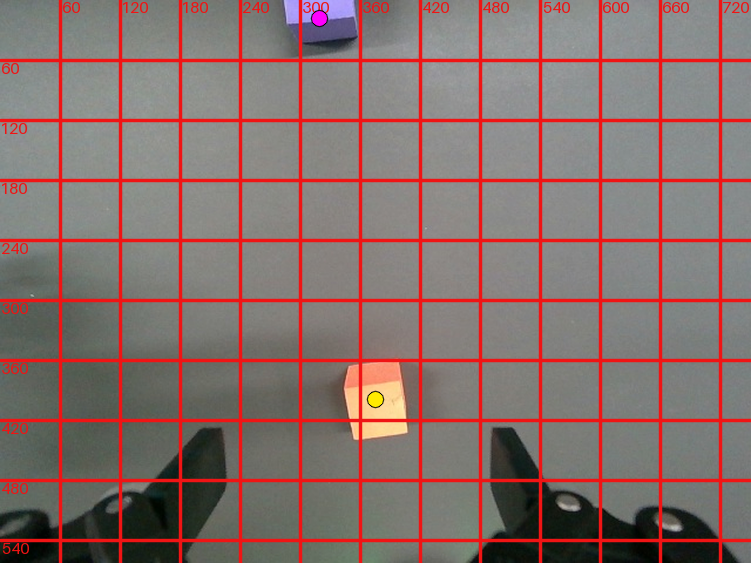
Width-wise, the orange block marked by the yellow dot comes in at 6.6 centimetres.
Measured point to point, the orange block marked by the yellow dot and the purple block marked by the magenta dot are 37.8 centimetres apart.
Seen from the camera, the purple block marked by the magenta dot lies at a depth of 40.7 centimetres.
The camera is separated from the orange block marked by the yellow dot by 49.2 centimetres.
